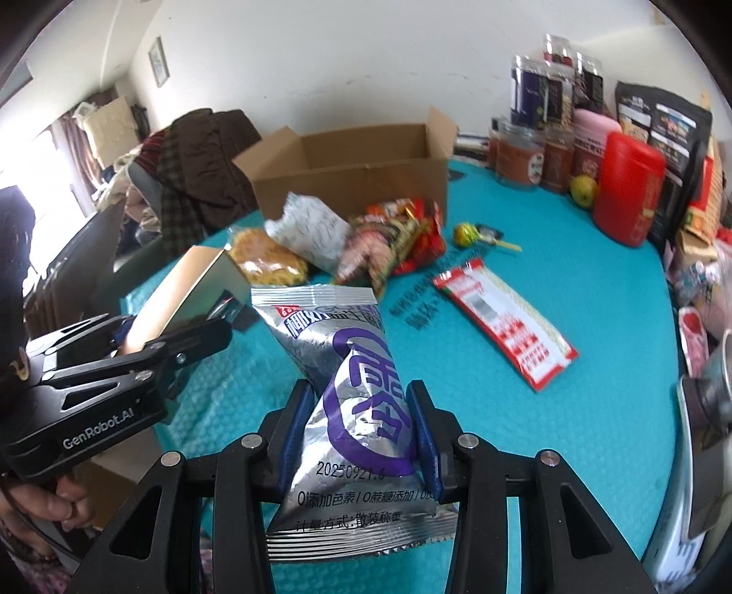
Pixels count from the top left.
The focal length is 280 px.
- What's the depth of the cardboard box @ (366,169) in this frame? Reply in plain English.
- Looking through the camera, the cardboard box @ (366,169) is about 26.5 cm away.
- What's the straight distance from the lollipop @ (466,233) over to the cardboard box @ (366,169)? Reply in plain English.
- Going straight from the lollipop @ (466,233) to the cardboard box @ (366,169) covers 12.3 cm.
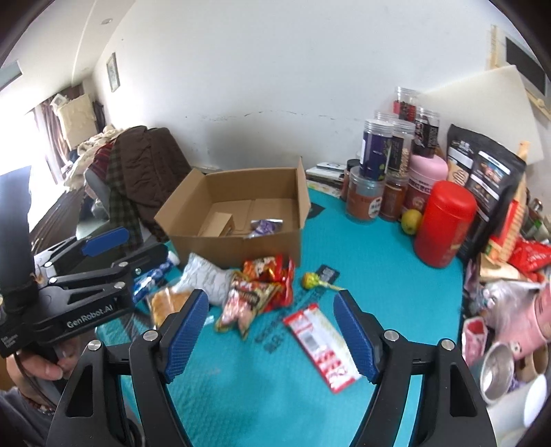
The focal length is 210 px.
- What's the depth of the box @ (238,246) in this frame? Reply in plain English.
- Looking through the camera, the box @ (238,246) is about 33.2 cm away.
- What's the straight distance from the table @ (378,275) over to the box @ (238,246)? Reply in plain English.
- Going straight from the table @ (378,275) to the box @ (238,246) covers 24.8 cm.
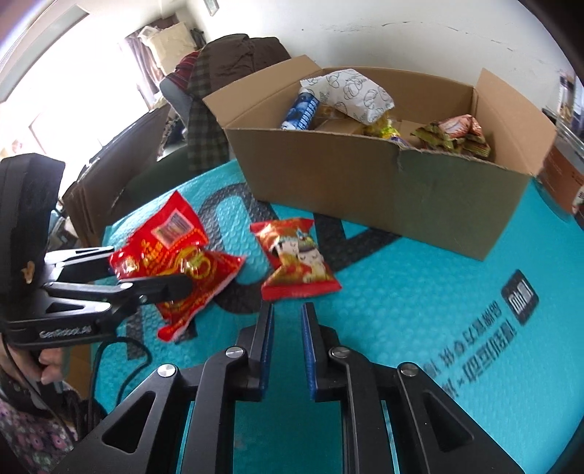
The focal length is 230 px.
- What's the depth of the open cardboard box @ (383,182) in this frame? Reply in plain English.
- Looking through the camera, the open cardboard box @ (383,182) is about 12.6 cm away.
- What's the straight distance from the small red snack packet @ (298,261) over to the surface at (475,182)? Reply in plain English.
- Going straight from the small red snack packet @ (298,261) to the surface at (475,182) covers 12.0 cm.
